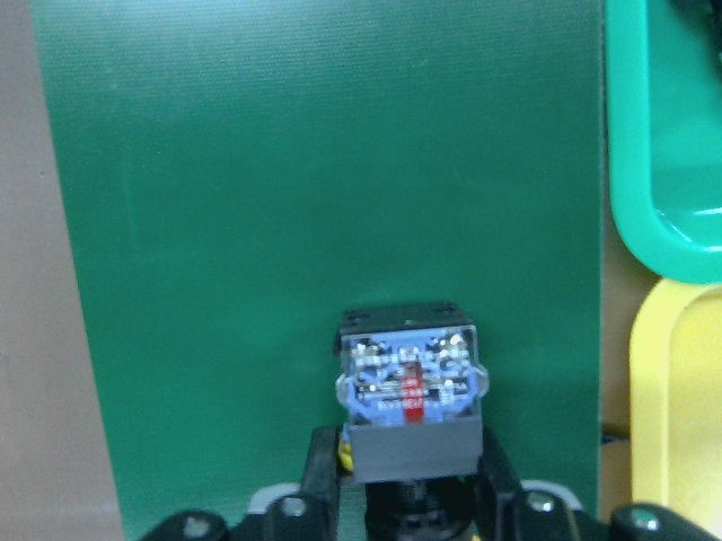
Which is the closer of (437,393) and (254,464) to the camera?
(437,393)

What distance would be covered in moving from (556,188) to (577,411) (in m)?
0.068

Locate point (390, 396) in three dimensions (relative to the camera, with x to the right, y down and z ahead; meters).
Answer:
(0.006, 0.032, 0.130)

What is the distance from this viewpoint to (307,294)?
151mm

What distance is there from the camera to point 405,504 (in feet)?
0.442

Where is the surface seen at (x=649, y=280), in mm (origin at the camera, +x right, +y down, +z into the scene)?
(117, 5, 216)

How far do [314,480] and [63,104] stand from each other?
0.119m

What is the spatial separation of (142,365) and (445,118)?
0.368ft

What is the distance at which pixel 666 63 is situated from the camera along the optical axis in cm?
20.4

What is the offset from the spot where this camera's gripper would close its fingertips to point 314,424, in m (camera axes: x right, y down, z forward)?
(-0.027, -0.012, -0.002)

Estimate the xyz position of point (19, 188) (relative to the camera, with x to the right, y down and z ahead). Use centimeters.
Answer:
(-14.5, -3.3, 21.6)

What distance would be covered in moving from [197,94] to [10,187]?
0.421 ft

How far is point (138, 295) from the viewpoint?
150 millimetres

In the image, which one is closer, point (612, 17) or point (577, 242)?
point (577, 242)

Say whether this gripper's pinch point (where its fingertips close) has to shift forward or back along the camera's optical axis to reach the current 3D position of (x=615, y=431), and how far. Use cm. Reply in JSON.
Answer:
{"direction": "forward", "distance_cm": 7.3}

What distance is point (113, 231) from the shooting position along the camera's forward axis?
0.146 meters

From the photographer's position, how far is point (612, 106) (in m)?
0.183

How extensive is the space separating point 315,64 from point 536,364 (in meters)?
0.106

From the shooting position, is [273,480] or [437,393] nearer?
[437,393]

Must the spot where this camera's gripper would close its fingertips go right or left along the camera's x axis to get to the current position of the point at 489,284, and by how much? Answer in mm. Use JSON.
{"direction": "right", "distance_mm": 24}

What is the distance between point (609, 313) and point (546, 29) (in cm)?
13.0

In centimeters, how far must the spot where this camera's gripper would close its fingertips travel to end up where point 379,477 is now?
3.0

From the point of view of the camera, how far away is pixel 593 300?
0.151 m

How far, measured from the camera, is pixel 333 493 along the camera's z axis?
12.3 cm

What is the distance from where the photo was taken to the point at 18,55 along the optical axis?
20.7 cm
